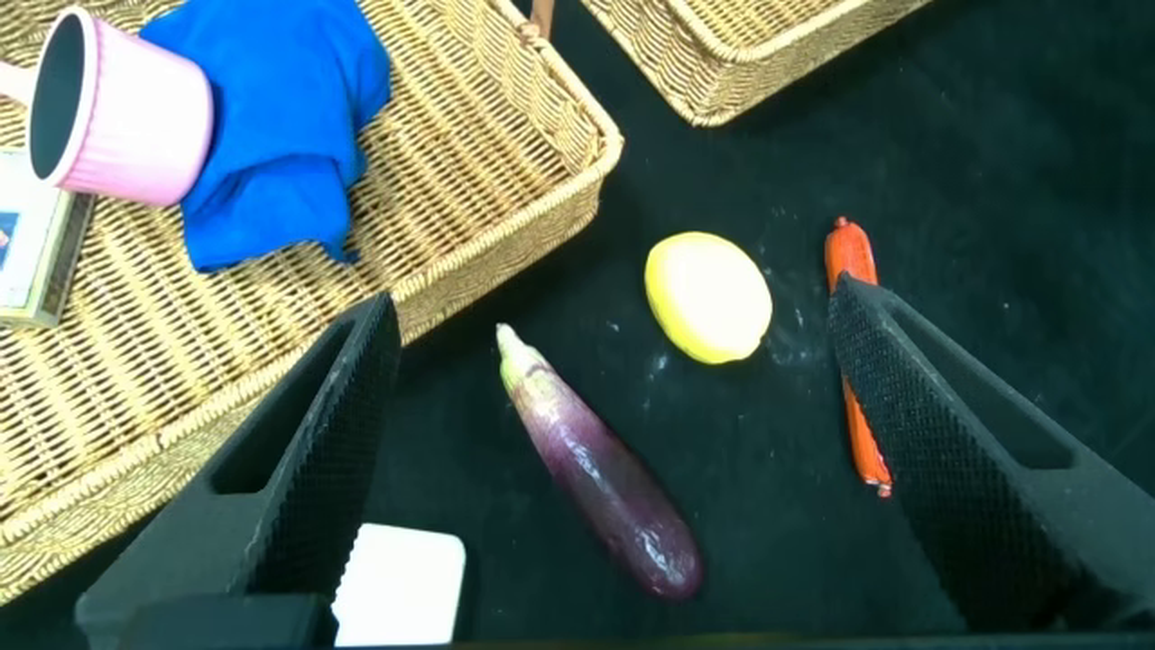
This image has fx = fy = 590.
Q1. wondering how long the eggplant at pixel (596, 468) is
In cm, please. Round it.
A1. approx. 16 cm

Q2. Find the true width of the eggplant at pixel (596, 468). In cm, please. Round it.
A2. approx. 4 cm

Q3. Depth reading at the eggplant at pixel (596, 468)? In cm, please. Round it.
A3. approx. 30 cm

